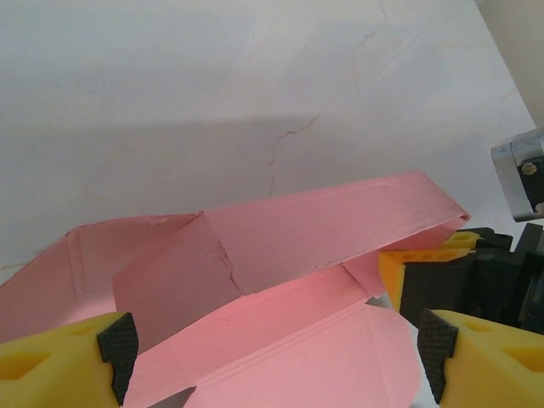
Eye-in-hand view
What depth does the camera see the surface at column 352, row 131 at?
It's about 34.3 centimetres away.
Please determine how far apart the surface at column 352, row 131 and the surface at column 409, row 384 are.
They're about 23.7 centimetres apart.
The surface at column 223, row 192 or the surface at column 46, row 198: which one is farther away from the camera?
Looks like the surface at column 223, row 192.
what is distance of the surface at column 335, row 217 to the camera
Roughly 15.2 centimetres from the viewpoint.
